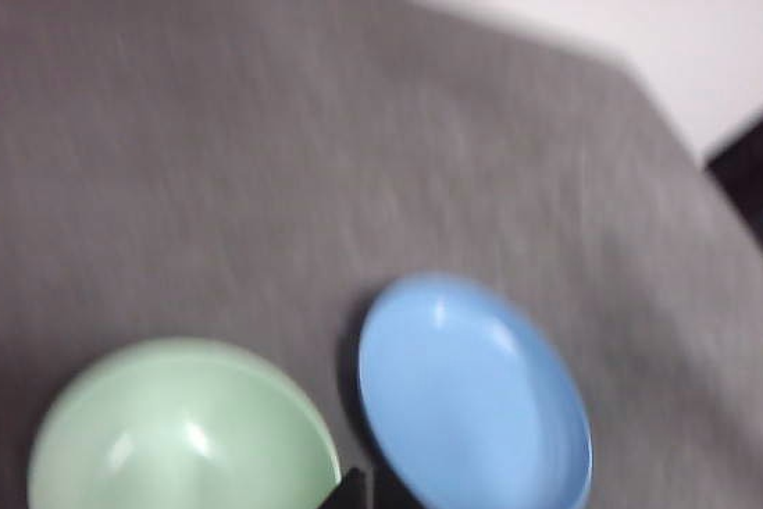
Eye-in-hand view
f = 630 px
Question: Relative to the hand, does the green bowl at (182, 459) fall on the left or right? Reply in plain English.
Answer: left

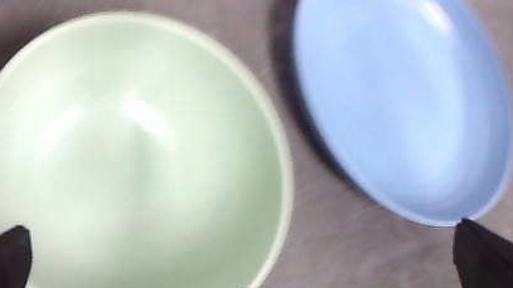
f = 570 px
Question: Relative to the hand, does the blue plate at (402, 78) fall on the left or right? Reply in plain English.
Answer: right

